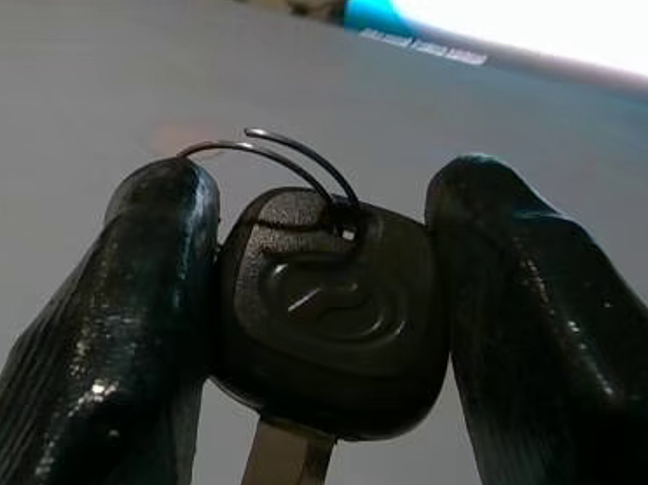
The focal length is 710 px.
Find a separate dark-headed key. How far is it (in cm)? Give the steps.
Pixel: (332, 346)
Endpoints: (224, 387), (439, 387)
Span in the image = 439 − 224 = 215 px
Real span ≈ 2.5 cm
Distance from the camera = focal length × real span / span in the image = 710 × 2.5 / 215 = 8.3 cm
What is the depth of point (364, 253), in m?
0.09
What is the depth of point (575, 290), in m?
0.07
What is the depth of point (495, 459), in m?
0.07
